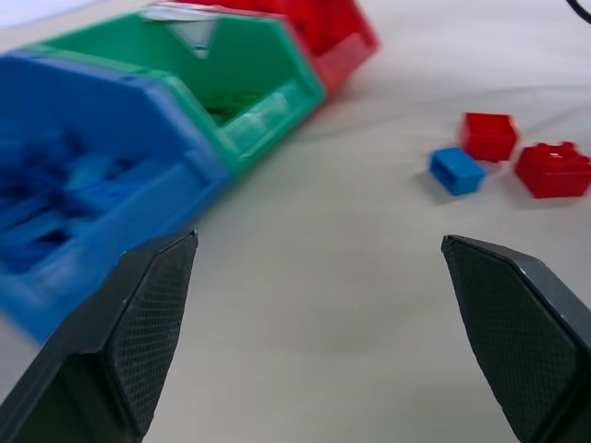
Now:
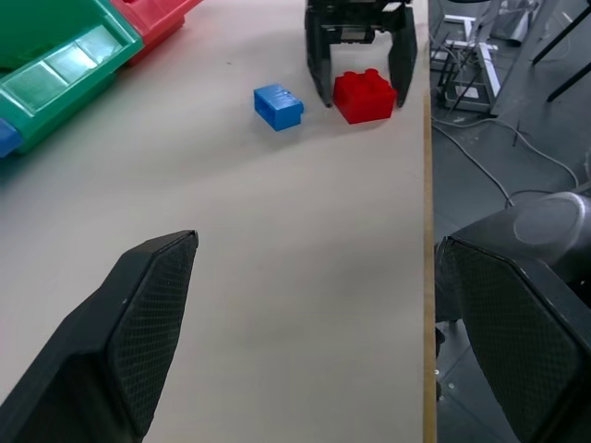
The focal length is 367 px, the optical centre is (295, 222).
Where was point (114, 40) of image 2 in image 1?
[304, 92]
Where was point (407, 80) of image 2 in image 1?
out of view
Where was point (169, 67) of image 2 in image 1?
[339, 116]
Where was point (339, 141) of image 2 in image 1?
[522, 216]
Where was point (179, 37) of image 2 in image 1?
[347, 86]
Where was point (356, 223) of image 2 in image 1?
hidden
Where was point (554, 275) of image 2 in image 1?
on the gripper
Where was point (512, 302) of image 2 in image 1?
on the gripper
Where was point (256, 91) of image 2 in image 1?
[436, 153]
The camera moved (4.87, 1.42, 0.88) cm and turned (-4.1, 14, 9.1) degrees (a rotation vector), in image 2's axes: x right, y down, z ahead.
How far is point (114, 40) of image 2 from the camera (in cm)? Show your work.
Same point in image 1: (304, 92)
Lens distortion: small
Without the rotation = (304, 92) rotated by (4.1, -14, -9.1) degrees = (188, 65)
Disparity in x = 188 - 114 = 74 px
Pixels from centre = 188 - 295 = -107 px
Depth = (focal length × move right - pixels from centre × move ahead) / disparity = (367 × 4.87 - (-107) × 0.88) / 74 = (1787.29 - (-94.16)) / 74 = 1881.45 / 74 = 25.4 cm
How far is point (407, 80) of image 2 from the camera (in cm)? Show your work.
Same point in image 1: out of view, so can't triangulate
Estimated depth ≈ 25.5 cm
